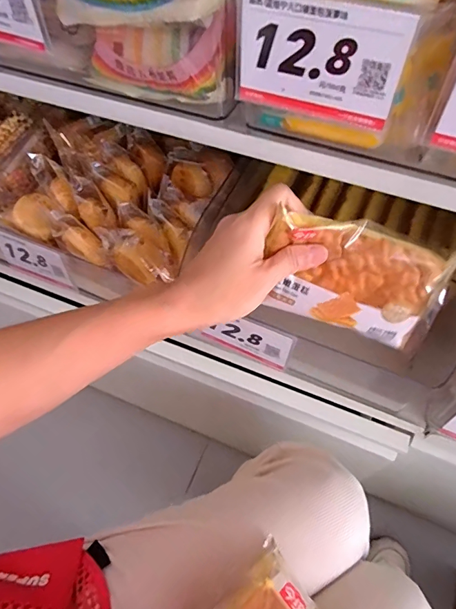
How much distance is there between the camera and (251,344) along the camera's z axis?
0.415m

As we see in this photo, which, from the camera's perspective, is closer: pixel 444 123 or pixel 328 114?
pixel 444 123

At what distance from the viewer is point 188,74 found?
290 millimetres

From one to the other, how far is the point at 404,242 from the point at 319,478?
0.236m

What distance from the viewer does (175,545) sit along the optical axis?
0.367 meters

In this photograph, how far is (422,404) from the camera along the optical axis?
44.7 cm

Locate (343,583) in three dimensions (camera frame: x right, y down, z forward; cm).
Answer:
(10.1, 24.4, 35.8)

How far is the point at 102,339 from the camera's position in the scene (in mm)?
302

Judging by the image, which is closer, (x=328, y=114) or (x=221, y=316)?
(x=328, y=114)

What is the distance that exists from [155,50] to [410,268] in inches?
10.04

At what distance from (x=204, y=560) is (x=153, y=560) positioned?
0.050m

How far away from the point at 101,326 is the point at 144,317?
3.1 centimetres

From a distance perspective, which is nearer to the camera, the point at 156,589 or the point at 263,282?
the point at 263,282

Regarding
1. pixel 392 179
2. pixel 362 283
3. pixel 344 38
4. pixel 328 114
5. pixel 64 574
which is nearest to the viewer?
pixel 344 38

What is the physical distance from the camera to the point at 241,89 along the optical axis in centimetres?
26.5

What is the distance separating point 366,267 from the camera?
12.75 inches

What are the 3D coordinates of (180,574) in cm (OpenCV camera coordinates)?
(-4.0, 22.7, 34.9)

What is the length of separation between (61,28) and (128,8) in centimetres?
9.1

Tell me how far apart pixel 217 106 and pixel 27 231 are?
10.58 inches

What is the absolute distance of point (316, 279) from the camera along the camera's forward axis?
339 millimetres

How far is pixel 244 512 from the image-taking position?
0.375 metres

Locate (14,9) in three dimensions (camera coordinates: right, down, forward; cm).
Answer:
(-15.1, -21.0, 29.4)

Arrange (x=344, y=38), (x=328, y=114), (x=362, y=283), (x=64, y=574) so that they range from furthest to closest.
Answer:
(x=64, y=574) > (x=362, y=283) > (x=328, y=114) > (x=344, y=38)
